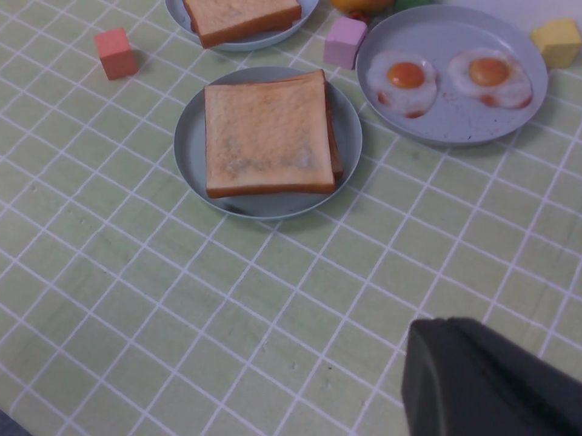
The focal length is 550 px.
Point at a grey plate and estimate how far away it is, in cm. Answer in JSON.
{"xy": [433, 31], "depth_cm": 62.4}
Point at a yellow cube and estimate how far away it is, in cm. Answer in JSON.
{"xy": [557, 40], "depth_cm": 56.2}
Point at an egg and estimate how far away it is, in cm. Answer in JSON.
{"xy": [487, 76], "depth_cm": 58.0}
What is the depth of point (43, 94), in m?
0.638
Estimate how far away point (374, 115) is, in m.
0.581
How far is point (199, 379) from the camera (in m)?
0.465
